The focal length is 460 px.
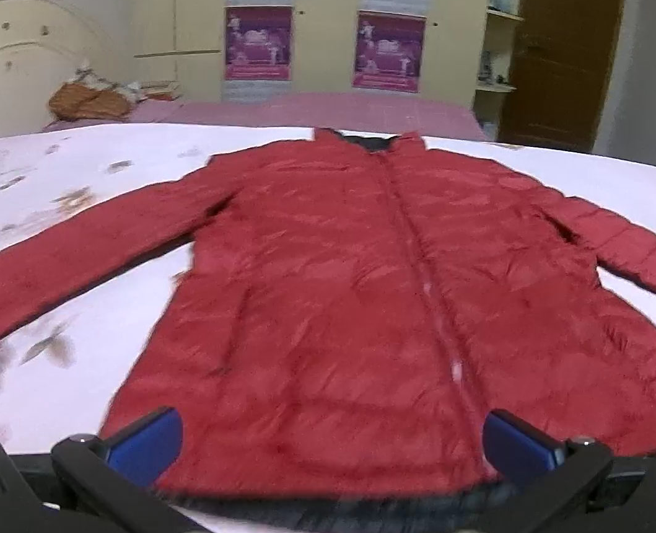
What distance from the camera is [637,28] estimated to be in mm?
2650

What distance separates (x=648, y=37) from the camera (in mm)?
2539

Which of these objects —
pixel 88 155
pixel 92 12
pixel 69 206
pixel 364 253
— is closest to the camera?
pixel 364 253

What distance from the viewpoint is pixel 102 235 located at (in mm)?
463

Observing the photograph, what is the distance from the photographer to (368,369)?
32.0 cm

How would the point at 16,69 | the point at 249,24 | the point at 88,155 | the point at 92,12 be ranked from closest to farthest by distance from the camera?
the point at 88,155 → the point at 16,69 → the point at 92,12 → the point at 249,24

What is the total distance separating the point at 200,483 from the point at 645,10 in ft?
12.73

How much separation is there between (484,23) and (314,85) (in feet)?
3.64

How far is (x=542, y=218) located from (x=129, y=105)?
6.719ft

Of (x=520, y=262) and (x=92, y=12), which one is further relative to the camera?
(x=92, y=12)

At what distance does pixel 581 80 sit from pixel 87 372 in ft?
12.38

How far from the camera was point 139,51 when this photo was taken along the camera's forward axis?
2616 mm

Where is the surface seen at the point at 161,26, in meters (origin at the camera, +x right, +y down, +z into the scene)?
(-1.035, -1.510, 2.525)

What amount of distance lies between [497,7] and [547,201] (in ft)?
9.23

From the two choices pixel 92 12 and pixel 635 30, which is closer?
pixel 92 12

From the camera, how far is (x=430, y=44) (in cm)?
256.0

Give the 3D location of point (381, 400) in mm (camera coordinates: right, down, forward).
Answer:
(35, 87, 298)

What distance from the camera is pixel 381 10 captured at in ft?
8.07

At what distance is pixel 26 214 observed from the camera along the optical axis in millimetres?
567

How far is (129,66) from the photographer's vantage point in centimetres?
253.4

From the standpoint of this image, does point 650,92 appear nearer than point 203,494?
No

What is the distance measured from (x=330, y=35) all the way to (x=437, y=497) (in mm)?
2774

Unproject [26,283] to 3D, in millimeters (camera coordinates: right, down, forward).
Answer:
(-297, 11, 395)
